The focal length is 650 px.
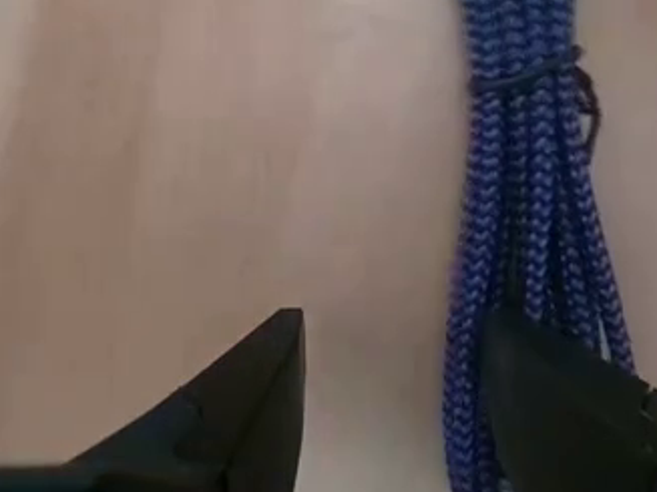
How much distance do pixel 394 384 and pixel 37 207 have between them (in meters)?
0.069

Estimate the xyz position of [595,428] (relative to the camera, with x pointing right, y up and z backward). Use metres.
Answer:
(0.028, -0.019, -0.068)

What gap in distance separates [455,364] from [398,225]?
0.026 m

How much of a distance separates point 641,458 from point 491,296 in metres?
0.052

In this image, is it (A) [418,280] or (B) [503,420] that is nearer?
(B) [503,420]

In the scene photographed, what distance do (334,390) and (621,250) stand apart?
0.186 feet

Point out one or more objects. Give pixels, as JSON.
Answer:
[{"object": "bundled purple braided USB cable", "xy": [515, 243]}]

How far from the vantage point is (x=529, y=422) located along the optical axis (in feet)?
0.279

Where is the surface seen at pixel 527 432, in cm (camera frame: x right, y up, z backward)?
(2.6, -2.5, -8.6)

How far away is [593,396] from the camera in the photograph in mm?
72

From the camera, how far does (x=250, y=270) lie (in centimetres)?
11.4

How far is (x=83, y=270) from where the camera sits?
0.113 meters

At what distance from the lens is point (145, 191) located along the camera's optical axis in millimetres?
112

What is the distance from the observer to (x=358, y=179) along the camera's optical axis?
112mm

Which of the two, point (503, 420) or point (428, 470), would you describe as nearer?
point (503, 420)

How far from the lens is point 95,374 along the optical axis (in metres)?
0.115

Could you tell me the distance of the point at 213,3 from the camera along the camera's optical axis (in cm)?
10.8
